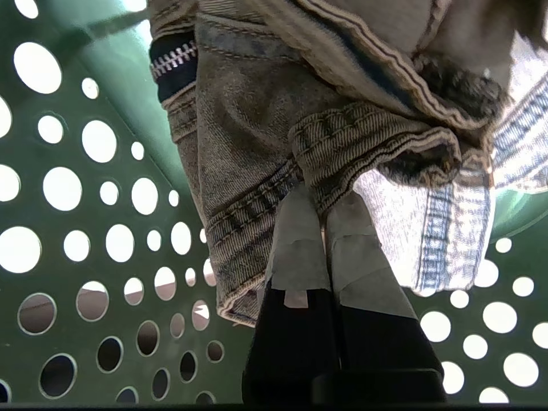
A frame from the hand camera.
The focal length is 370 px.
Question: Out of the point at (230, 373) and the grey-green denim garment @ (248, 142), which one is the farther away? Reply in plain English.
Answer: That would be the point at (230, 373).

Question: Distance of the point at (120, 365) from the lens? Reply in plain English.
Answer: It's about 16.4 cm away.

Question: Check whether the distance from the camera to the point at (127, 238) is below 40 cm.
Answer: yes

Question: The point at (42, 305) is how far from the camera? Reply in plain English.
Answer: About 13.9 cm from the camera.

Question: Estimate, in the real 3D scene, the distance from the point at (230, 373) to the grey-green denim garment @ (248, 142). Reply in plain English.
Answer: It's about 15.3 cm.

Question: What is the distance between the point at (64, 208) and the point at (127, 238), measured point to point? Reply in plain English.
Answer: Just about 3.4 cm.

Question: how far away is the point at (42, 305) from the point at (111, 388)
Reply in plain English.
Answer: ~4.8 cm

